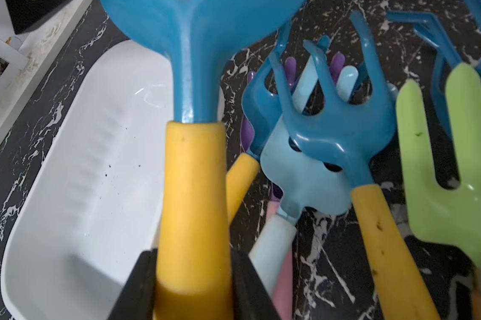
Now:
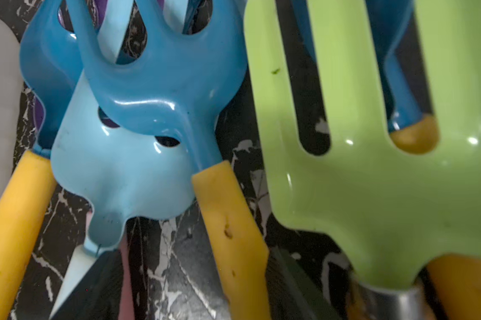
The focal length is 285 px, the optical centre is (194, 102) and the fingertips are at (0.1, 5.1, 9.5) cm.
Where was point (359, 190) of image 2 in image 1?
out of view
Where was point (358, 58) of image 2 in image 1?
out of view
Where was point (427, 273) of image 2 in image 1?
out of view
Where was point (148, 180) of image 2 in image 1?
[317, 188]
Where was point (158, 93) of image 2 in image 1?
[330, 136]
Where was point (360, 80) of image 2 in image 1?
out of view
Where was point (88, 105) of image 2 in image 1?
[283, 135]
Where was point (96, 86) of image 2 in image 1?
[289, 125]
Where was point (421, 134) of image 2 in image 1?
out of view
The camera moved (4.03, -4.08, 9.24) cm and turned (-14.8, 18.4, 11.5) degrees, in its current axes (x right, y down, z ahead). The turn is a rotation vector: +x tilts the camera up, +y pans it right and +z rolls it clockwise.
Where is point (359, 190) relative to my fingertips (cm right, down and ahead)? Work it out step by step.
Same point in image 1: out of view, so can't triangulate
Depth by eye ≈ 8.6 cm
Right of the camera ≈ 5.0 cm
Down from the camera ≈ 2.5 cm
Offset = (right, down, depth) - fingertips = (5.0, 2.5, 8.6) - (0.1, 5.1, 9.5) = (4.9, -2.6, -0.9) cm
Is that point where the fingertips would close? no
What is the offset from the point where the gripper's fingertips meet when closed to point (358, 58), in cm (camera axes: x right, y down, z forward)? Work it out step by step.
Same point in image 1: out of view, so can't triangulate
Depth by eye ≈ 8.3 cm
Right of the camera = (x - centre x) × depth / focal length = (358 - 194) × 8.3 / 285 = 4.8 cm
Down from the camera = (y - centre y) × depth / focal length = (58 - 102) × 8.3 / 285 = -1.3 cm
Offset = (right, down, depth) - fingertips = (4.8, -1.3, 8.3) - (0.1, 5.1, 9.5) = (4.7, -6.4, -1.2) cm
Is that point where the fingertips would close? no
